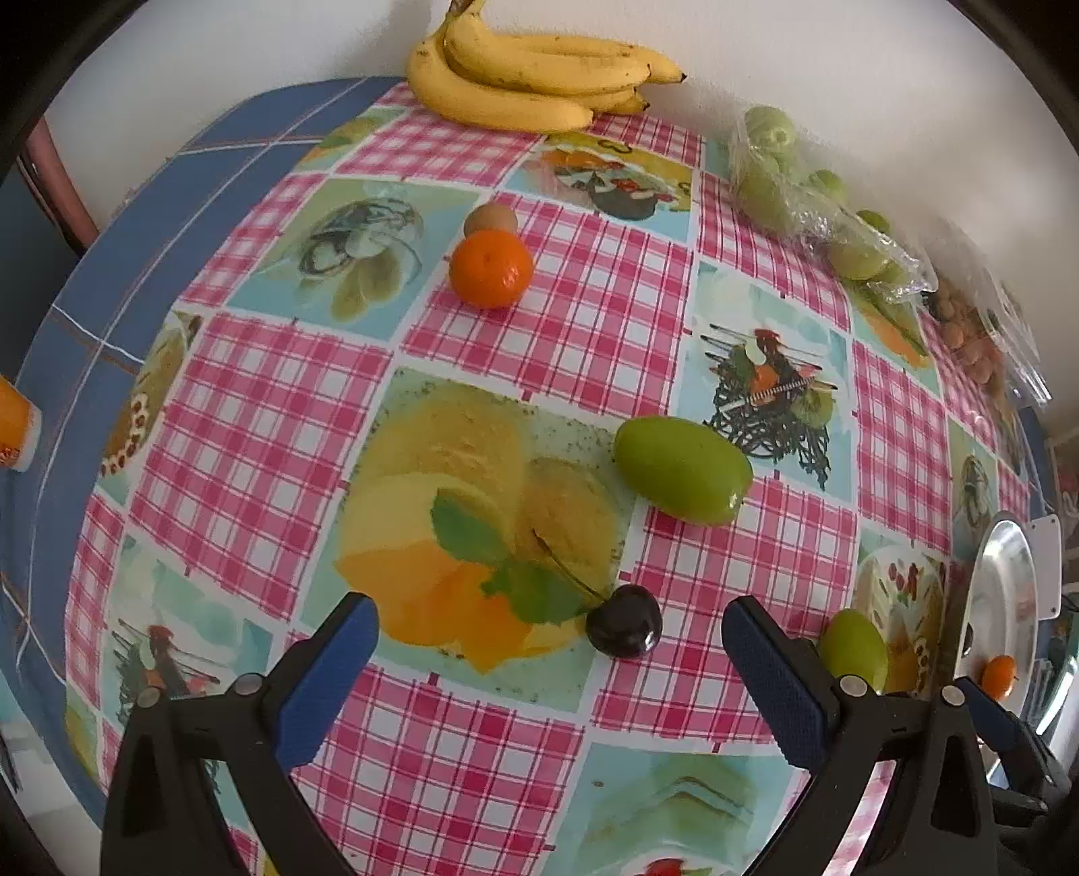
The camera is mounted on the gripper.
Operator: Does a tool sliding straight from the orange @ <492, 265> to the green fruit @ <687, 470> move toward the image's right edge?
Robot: yes
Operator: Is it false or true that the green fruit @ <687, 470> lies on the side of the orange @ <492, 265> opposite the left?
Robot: true
